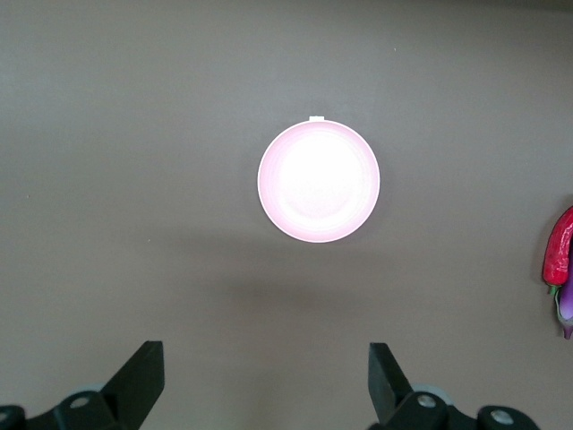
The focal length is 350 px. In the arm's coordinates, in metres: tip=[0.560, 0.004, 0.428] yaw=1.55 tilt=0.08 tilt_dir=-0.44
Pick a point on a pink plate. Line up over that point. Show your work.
Pink plate: pixel (319, 182)
Going straight down, the gripper lands at: (291, 215)
Gap right in the picture ≈ 0.047 m
Gap up in the picture ≈ 0.054 m
Picture right, in the arm's axes = (cos(yaw), sin(yaw)) = (cos(1.55), sin(1.55)) = (0.021, 1.000)
Picture up, in the arm's axes = (-sin(yaw), cos(yaw)) = (-1.000, 0.021)
Move = gap right * picture right + gap up * picture up = 0.047 * (0.021, 1.000) + 0.054 * (-1.000, 0.021) = (-0.053, 0.048) m
Goal = tip + move = (0.560, 0.004) + (-0.053, 0.048) = (0.507, 0.052) m
Distance to move = sqrt((-0.053)^2 + 0.048^2) = 0.072 m
Lined up before moving (within 0.02 m)? 0.072 >= 0.02, so no
